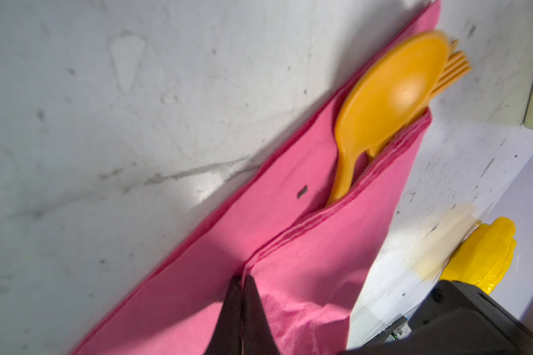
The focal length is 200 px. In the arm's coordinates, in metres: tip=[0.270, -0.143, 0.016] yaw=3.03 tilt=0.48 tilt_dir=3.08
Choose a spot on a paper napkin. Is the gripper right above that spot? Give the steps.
Paper napkin: at (318, 245)
Going straight down, the gripper lands at: (237, 282)
Error right in the image: about 0.044 m
Error up in the image: about 0.010 m
Image right, in the arm's axes = (cos(yaw), sin(yaw)) = (cos(3.03), sin(3.03)) = (-0.994, 0.111)
Image up, in the arm's axes = (-sin(yaw), cos(yaw)) = (-0.111, -0.994)
Move = error right * image right + error up * image up = 0.044 * (-0.994, 0.111) + 0.010 * (-0.111, -0.994) = (-0.045, -0.005) m
Target = tip + move = (0.270, -0.143) + (-0.045, -0.005) = (0.225, -0.148) m
Length of the move = sqrt((-0.045)^2 + (-0.005)^2) = 0.045 m
Lined up (within 0.02 m)? 0.045 >= 0.02, so no
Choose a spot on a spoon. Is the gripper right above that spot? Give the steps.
Spoon: at (395, 92)
Going straight down, the gripper lands at: (237, 282)
Error right in the image: about 0.059 m
Error up in the image: about 0.081 m
Image right, in the arm's axes = (cos(yaw), sin(yaw)) = (cos(3.03), sin(3.03)) = (-0.994, 0.111)
Image up, in the arm's axes = (-sin(yaw), cos(yaw)) = (-0.111, -0.994)
Move = error right * image right + error up * image up = 0.059 * (-0.994, 0.111) + 0.081 * (-0.111, -0.994) = (-0.068, -0.074) m
Target = tip + move = (0.270, -0.143) + (-0.068, -0.074) = (0.202, -0.217) m
Length of the move = sqrt((-0.068)^2 + (-0.074)^2) = 0.100 m
Lined up (within 0.02 m)? 0.100 >= 0.02, so no
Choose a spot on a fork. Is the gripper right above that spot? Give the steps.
Fork: at (457, 66)
Going straight down, the gripper lands at: (237, 282)
Error right in the image: about 0.092 m
Error up in the image: about 0.090 m
Image right, in the arm's axes = (cos(yaw), sin(yaw)) = (cos(3.03), sin(3.03)) = (-0.994, 0.111)
Image up, in the arm's axes = (-sin(yaw), cos(yaw)) = (-0.111, -0.994)
Move = error right * image right + error up * image up = 0.092 * (-0.994, 0.111) + 0.090 * (-0.111, -0.994) = (-0.101, -0.079) m
Target = tip + move = (0.270, -0.143) + (-0.101, -0.079) = (0.169, -0.222) m
Length of the move = sqrt((-0.101)^2 + (-0.079)^2) = 0.128 m
Lined up (within 0.02 m)? 0.128 >= 0.02, so no
